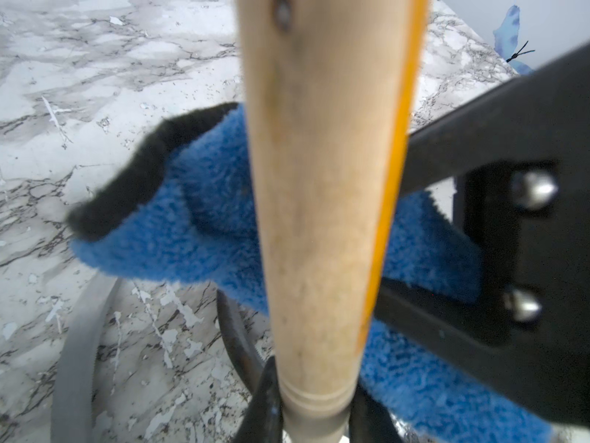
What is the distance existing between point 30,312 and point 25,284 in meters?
0.016

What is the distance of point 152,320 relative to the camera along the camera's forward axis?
150 mm

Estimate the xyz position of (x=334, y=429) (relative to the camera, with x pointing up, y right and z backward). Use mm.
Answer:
(-57, 12, -71)

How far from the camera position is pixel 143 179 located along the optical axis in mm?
60

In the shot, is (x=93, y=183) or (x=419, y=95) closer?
(x=93, y=183)

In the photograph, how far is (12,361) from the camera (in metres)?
0.131

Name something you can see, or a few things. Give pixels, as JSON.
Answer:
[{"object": "small sickle", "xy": [333, 230]}]

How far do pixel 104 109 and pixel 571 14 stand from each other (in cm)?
64.2

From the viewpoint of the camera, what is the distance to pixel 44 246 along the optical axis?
0.155 m

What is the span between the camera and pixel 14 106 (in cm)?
18.7

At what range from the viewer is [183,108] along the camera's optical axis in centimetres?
21.8

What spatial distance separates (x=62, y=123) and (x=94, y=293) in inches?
4.87

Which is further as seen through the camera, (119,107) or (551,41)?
(551,41)

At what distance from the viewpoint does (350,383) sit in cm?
6.4

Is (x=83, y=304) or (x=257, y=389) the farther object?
(x=83, y=304)

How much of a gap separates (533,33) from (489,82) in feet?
0.515

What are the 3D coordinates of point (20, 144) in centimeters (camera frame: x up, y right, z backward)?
(4.8, -18.3, -17.7)

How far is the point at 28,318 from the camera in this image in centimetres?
14.0
